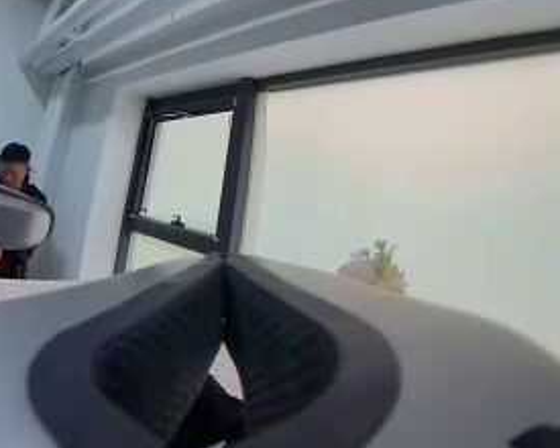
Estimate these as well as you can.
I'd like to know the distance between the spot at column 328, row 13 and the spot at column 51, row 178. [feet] 7.8 ft
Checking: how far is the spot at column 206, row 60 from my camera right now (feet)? 4.4 ft
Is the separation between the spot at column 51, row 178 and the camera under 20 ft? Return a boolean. true
